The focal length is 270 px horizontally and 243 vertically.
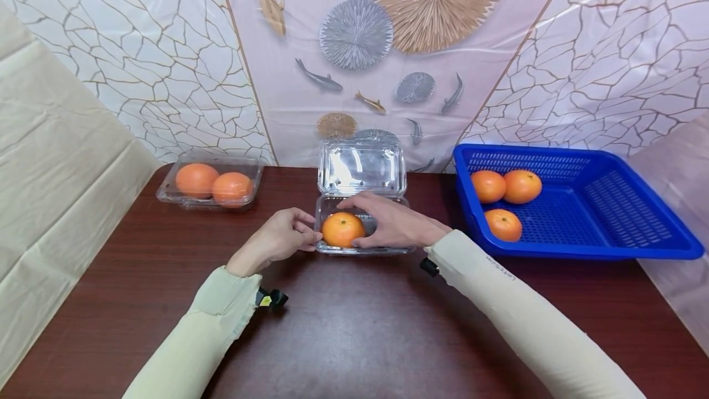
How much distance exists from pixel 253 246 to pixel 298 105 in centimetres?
29.1

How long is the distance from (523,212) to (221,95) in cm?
63.9

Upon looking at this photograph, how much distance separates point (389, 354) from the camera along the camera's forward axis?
1.295ft

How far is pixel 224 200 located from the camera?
50.2cm

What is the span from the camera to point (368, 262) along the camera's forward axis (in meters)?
0.484

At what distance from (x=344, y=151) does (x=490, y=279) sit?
0.375m

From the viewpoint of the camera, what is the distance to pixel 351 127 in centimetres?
53.0

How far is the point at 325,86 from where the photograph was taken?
1.453 ft

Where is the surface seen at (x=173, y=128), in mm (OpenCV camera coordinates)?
(-343, -153, 524)

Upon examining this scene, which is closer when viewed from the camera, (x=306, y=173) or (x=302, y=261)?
(x=302, y=261)

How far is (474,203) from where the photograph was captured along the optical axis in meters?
0.448

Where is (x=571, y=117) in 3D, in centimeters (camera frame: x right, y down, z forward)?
(40.6, -16.4, 48.6)

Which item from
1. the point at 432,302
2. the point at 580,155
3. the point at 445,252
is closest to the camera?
the point at 445,252

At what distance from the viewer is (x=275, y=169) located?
0.640 m

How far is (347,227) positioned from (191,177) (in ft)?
1.085

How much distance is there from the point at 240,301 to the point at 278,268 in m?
0.154

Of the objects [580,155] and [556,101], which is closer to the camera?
[556,101]

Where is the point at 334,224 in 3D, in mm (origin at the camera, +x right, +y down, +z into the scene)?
(-23, 48, 454)

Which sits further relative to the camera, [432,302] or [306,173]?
[306,173]

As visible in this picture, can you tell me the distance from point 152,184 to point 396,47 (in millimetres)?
585

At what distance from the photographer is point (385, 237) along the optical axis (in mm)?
390

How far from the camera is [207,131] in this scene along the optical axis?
0.527m

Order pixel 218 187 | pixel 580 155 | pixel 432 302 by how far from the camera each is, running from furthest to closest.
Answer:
pixel 580 155 → pixel 218 187 → pixel 432 302
